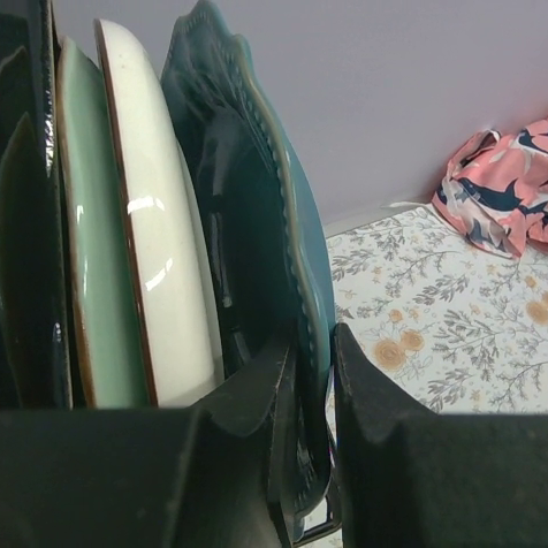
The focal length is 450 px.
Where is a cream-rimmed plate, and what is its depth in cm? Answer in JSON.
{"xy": [162, 249], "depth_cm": 10.9}
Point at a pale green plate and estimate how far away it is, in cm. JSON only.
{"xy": [112, 351], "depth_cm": 10.5}
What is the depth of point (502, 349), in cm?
59.8
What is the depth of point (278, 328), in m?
0.134
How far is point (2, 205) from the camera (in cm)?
10.6
